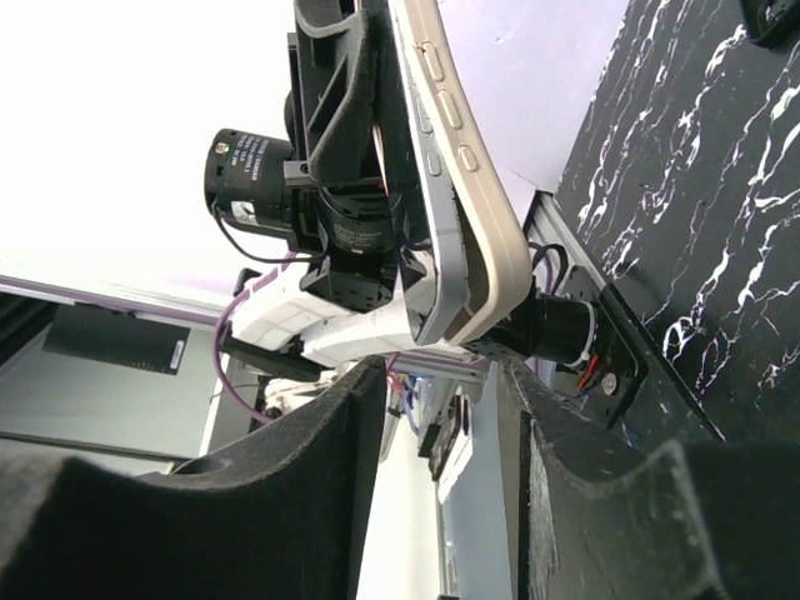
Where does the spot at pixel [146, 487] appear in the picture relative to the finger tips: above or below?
below
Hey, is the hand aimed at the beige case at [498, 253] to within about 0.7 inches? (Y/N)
N
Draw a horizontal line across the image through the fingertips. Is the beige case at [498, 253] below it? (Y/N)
N
